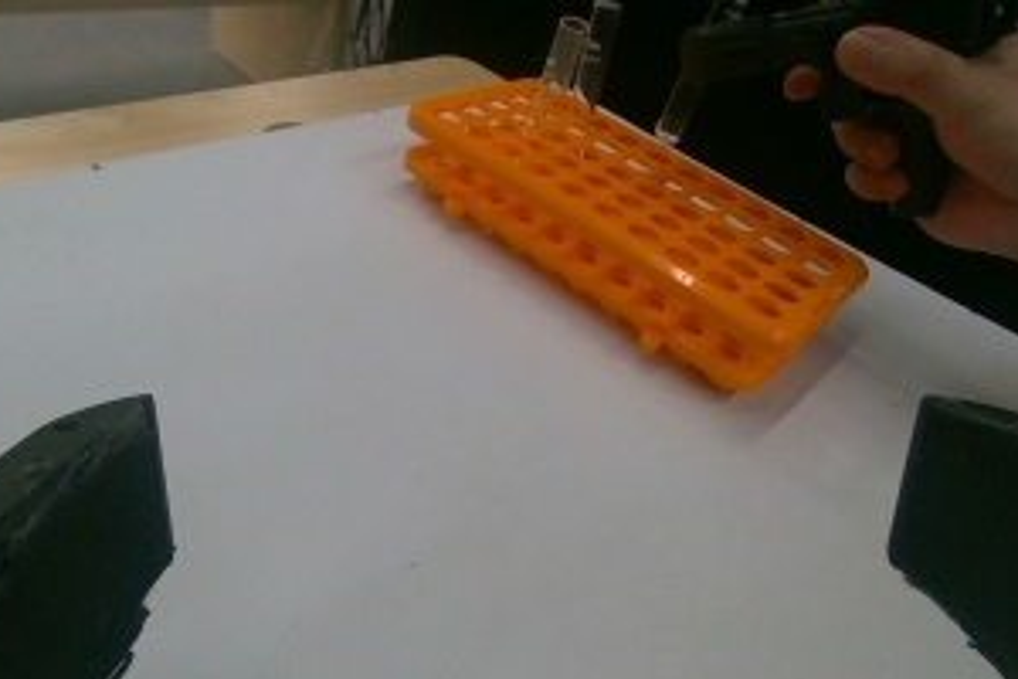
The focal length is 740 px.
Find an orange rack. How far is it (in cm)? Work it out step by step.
Location: (697, 263)
Edge pixels: (411, 107), (809, 335)
Span in the image = √((809 - 411)² + (335 - 107)²) = 459 px
Physical span ≈ 24.1 cm
Depth = focal length · physical span / span in the image = 740 · 24.1 / 459 = 38.9 cm
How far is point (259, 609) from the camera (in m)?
0.231
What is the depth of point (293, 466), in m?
0.275
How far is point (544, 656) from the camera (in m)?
0.240
